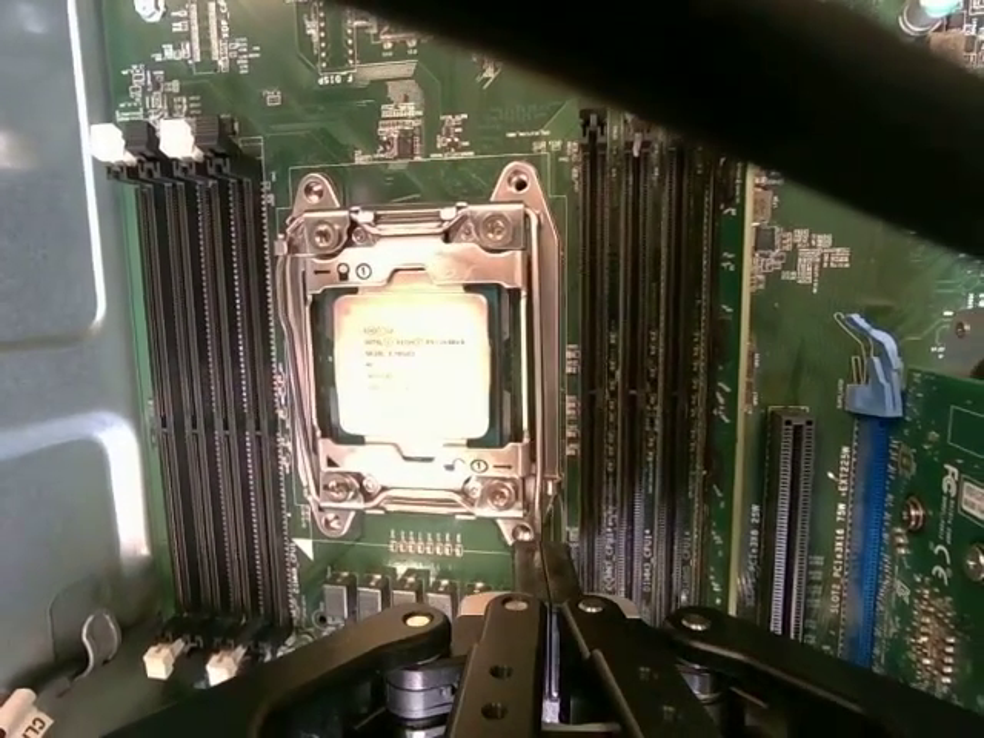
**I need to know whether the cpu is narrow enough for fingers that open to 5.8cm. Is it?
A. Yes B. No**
A. Yes

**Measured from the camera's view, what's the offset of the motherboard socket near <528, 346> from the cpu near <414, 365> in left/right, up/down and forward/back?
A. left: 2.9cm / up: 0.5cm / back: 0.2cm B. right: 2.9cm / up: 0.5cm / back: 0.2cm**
B. right: 2.9cm / up: 0.5cm / back: 0.2cm

